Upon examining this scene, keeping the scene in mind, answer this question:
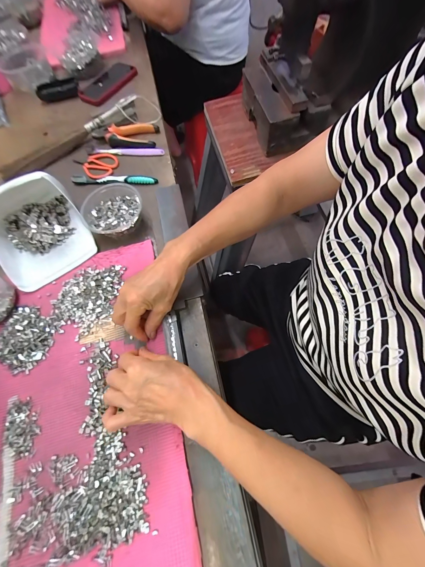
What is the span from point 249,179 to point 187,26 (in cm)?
69.3

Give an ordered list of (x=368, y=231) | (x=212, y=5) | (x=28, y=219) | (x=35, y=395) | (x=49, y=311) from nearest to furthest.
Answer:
(x=368, y=231)
(x=35, y=395)
(x=49, y=311)
(x=28, y=219)
(x=212, y=5)

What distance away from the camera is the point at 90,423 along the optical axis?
12.61 inches

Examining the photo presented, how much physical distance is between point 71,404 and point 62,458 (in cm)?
6.2

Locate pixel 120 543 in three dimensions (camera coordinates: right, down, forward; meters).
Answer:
(-0.104, 0.292, 0.269)

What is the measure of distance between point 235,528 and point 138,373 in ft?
0.697

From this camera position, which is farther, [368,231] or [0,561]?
[0,561]

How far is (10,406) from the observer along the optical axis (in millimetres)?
338

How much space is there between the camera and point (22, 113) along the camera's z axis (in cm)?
64.4

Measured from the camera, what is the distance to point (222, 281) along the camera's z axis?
0.790 metres

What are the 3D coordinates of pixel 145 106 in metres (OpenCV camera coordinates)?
(-0.167, -0.438, 0.592)

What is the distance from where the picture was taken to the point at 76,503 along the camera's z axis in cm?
28.8

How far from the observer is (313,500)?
22.8cm

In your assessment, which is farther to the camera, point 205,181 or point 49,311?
point 205,181

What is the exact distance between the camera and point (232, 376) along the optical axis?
58.5 cm

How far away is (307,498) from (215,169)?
2.833ft

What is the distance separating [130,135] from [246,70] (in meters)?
0.308

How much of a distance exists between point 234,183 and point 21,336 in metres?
0.489

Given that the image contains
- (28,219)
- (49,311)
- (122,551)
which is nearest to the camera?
(122,551)

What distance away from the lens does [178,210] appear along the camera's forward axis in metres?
0.457

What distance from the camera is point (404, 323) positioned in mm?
209

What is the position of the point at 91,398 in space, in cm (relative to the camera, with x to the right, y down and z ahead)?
(-16.8, 16.0, 33.2)

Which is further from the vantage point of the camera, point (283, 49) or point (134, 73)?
point (134, 73)
